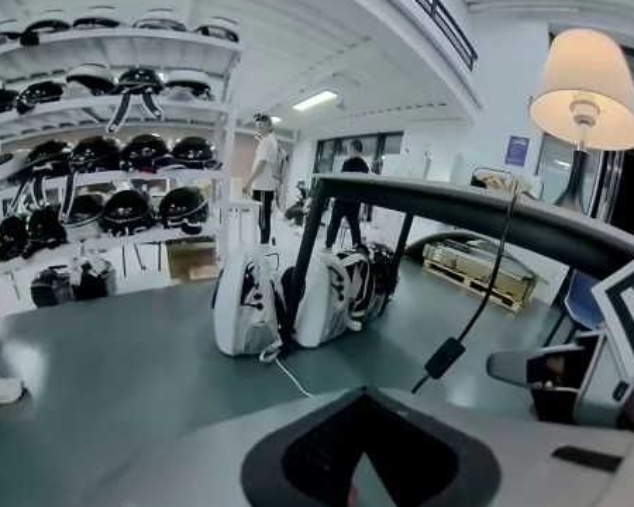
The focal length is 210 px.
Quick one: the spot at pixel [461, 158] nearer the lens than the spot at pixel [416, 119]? yep
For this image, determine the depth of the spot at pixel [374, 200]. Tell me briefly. 50 cm from the camera.
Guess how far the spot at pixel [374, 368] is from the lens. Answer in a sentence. I'd say 82 cm.
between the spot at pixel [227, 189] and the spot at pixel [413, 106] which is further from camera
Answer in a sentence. The spot at pixel [413, 106], it's more distant.
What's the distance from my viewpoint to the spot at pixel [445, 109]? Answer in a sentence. The spot at pixel [445, 109] sits about 292 cm away.
